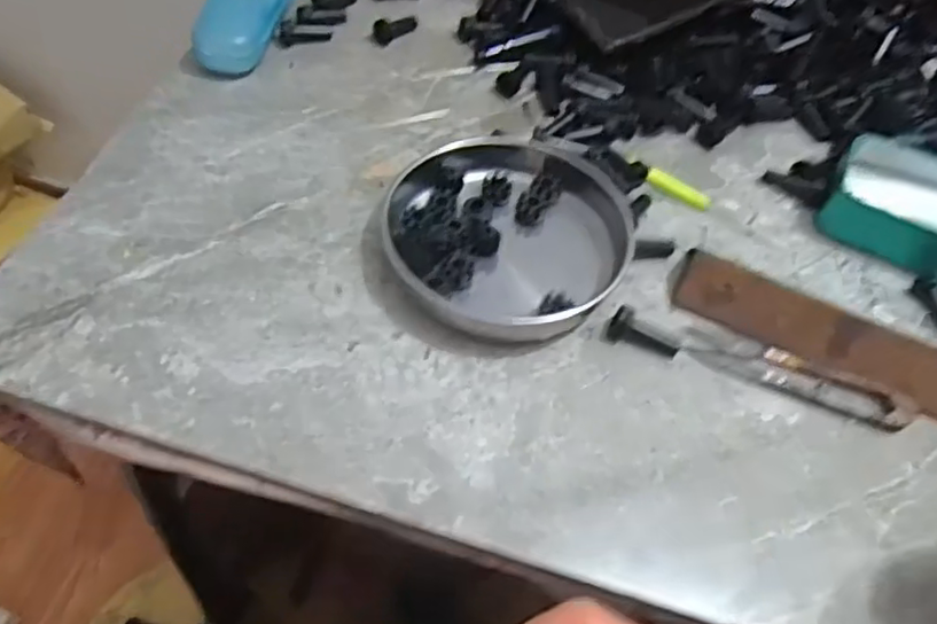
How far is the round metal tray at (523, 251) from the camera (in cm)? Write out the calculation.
Edge pixels: (381, 238), (635, 238)
Real size ≈ 14.8 cm
Size in the image = 635 - 381 = 254 px
Focal length ≈ 740 px
Depth = focal length × real size / size in the image = 740 × 14.8 / 254 = 43.1 cm
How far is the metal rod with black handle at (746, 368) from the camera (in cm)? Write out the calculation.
Edge pixels: (611, 317), (916, 418)
Real size ≈ 17.3 cm
Size in the image = √((916 - 611)² + (418 - 317)²) = 321 px
Depth = focal length × real size / size in the image = 740 × 17.3 / 321 = 39.9 cm
